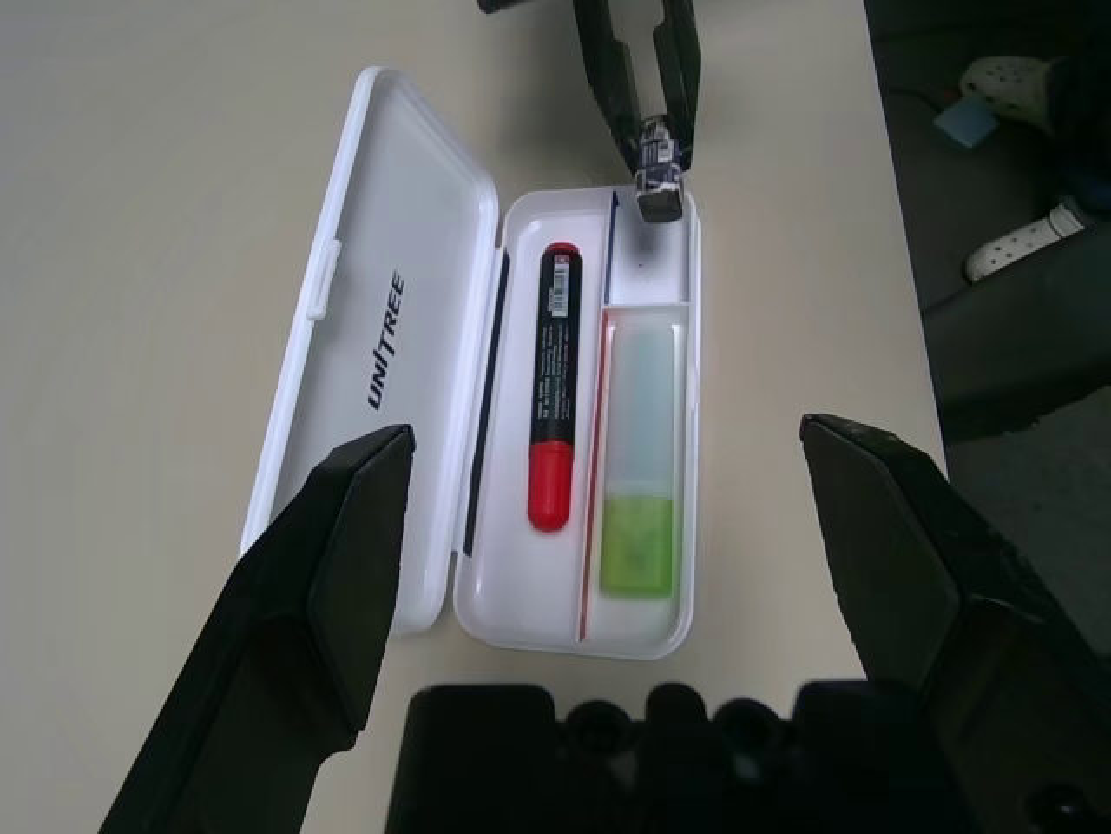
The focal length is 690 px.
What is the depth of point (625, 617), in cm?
24.7
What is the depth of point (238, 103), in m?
0.395
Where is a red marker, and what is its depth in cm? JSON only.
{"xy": [561, 264], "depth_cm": 29.5}
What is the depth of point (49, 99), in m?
0.428
